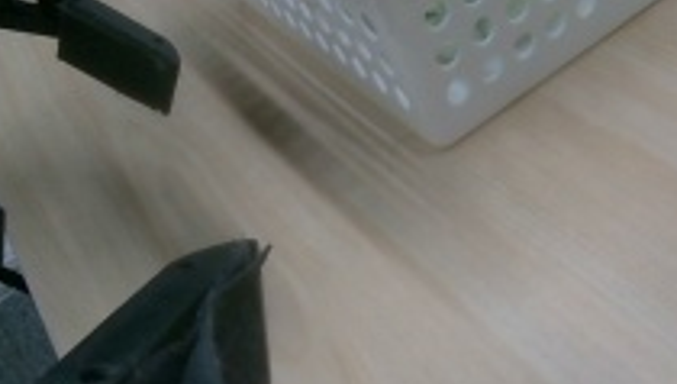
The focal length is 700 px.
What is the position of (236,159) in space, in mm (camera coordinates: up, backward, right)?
(13, -297, -39)

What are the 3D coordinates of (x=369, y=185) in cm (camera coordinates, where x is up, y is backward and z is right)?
(0.2, -25.7, 1.2)

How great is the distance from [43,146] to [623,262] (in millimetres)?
277

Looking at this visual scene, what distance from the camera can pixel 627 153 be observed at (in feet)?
0.72

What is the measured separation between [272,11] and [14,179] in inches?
5.48

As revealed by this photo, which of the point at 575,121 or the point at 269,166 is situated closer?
the point at 575,121

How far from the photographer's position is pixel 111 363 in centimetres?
6.9

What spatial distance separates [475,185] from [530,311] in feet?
0.18

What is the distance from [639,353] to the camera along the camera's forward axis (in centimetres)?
17.3

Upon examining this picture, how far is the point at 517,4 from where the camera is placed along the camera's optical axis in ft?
0.76

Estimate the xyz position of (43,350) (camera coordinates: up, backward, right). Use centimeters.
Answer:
(-26.6, -126.0, -48.2)

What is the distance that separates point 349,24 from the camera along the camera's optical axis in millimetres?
245

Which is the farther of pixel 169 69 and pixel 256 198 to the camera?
pixel 256 198

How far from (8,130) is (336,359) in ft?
0.81

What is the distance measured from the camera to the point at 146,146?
327 millimetres

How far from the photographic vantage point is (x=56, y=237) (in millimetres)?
305

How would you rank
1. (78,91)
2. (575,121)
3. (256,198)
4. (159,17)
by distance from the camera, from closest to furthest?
(575,121)
(256,198)
(78,91)
(159,17)

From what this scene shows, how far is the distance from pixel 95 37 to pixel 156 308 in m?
0.18

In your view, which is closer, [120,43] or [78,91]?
[120,43]

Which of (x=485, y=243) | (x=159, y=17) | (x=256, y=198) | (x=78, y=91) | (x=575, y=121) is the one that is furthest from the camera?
(x=159, y=17)

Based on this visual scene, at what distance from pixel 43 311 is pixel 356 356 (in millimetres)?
131

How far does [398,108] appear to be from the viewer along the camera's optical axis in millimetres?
257

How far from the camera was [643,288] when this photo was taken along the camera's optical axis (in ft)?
0.61
